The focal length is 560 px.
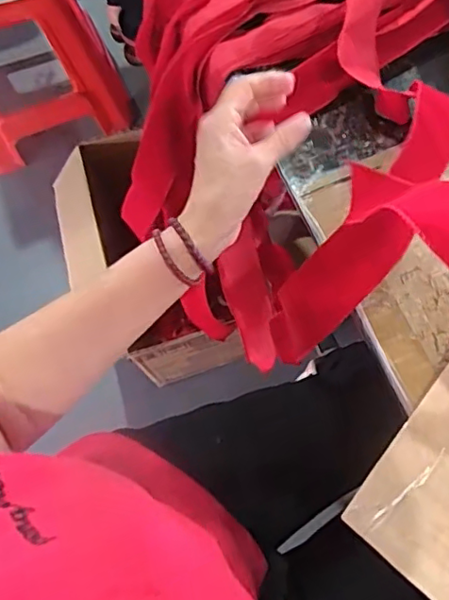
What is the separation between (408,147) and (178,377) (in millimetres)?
804

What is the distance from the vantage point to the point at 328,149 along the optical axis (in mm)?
581

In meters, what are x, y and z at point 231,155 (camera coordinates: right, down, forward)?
(0.007, -0.107, 0.405)

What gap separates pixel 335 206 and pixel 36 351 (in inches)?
12.00

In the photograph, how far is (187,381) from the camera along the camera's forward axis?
1.24 metres

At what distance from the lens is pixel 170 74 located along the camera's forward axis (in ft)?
2.32

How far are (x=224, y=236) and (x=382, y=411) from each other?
272 millimetres

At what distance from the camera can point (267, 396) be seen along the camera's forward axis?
627 millimetres

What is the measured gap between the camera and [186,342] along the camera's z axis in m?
1.03

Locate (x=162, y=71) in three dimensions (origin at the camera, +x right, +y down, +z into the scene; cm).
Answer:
(-7.5, -29.5, 71.1)

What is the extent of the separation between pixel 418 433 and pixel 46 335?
30.0 cm

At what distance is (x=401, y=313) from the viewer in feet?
1.66

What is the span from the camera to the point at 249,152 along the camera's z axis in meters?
0.40

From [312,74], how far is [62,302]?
0.35m

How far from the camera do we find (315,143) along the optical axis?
0.59 metres

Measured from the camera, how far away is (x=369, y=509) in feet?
1.50

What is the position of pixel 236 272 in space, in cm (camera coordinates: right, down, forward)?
(2.2, -4.2, 77.8)

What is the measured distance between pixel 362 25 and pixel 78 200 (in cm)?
86.4
